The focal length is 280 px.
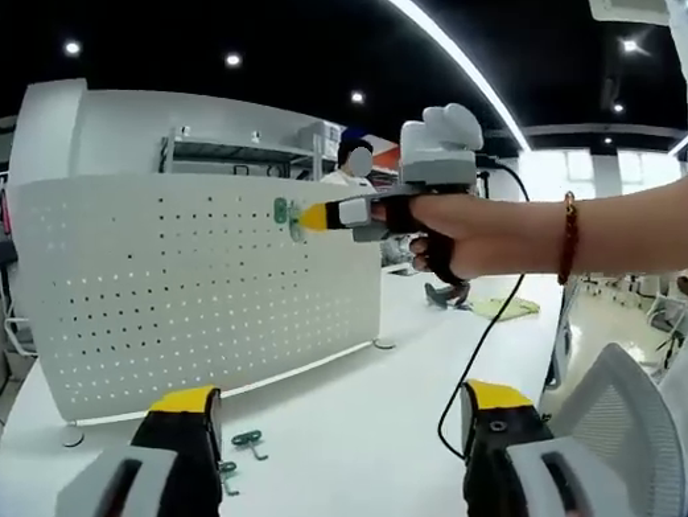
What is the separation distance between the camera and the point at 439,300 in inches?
36.64

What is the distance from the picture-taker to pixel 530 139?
409.3cm

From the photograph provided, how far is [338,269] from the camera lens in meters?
0.580

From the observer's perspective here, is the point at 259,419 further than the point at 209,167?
No

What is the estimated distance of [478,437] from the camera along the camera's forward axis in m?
0.069

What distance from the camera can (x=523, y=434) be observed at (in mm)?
62

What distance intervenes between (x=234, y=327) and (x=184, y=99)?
2.935 metres

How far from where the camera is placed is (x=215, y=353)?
1.334ft

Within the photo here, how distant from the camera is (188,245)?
1.209 feet

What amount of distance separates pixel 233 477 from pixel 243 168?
9.922 feet

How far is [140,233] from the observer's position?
1.034 feet

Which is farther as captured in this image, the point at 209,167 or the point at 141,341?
the point at 209,167

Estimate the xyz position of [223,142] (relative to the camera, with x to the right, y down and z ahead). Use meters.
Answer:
(-1.028, -1.002, 2.100)

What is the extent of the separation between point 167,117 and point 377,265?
2770mm

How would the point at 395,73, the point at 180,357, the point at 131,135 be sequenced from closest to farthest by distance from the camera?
the point at 180,357 → the point at 131,135 → the point at 395,73

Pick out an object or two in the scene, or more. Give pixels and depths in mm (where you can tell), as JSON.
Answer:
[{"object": "white table", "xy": [354, 464], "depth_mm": 278}, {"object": "white perforated mounting plate", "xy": [171, 290], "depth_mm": 353}, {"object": "black cable", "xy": [489, 328]}]

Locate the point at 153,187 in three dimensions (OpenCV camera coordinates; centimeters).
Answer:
(-27.0, -10.2, 32.2)

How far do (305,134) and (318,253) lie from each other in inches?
118.39
